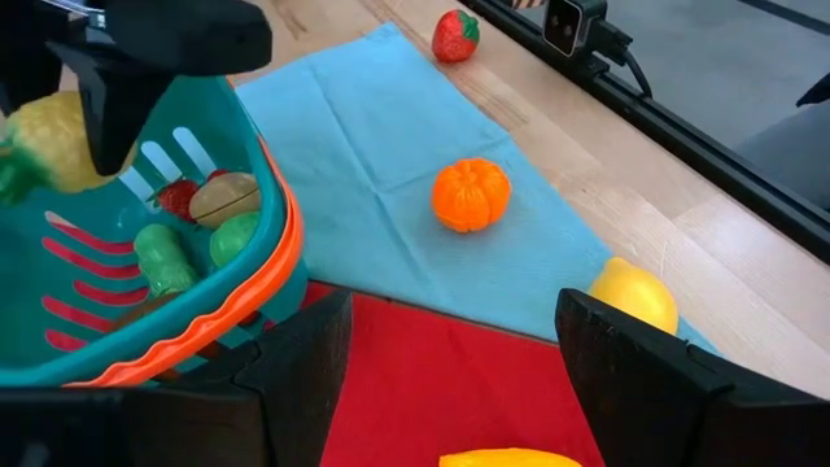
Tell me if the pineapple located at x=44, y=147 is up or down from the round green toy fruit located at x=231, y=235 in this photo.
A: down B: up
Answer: B
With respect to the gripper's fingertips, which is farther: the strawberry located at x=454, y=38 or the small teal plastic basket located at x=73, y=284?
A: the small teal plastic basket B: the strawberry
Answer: B
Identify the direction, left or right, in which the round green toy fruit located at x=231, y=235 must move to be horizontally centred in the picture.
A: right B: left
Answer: A
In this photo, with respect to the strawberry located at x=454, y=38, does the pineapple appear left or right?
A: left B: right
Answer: A
